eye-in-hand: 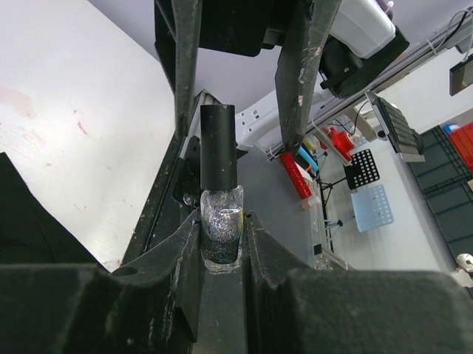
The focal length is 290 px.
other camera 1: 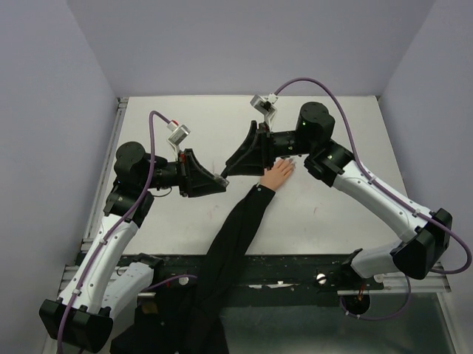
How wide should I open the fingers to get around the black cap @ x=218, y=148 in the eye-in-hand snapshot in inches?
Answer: 0.6 inches
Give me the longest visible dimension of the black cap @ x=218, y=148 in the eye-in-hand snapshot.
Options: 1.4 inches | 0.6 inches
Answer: 1.4 inches
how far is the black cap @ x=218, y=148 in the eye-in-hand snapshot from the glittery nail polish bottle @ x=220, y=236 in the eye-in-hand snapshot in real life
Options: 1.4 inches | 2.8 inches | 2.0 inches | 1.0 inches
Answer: 1.4 inches
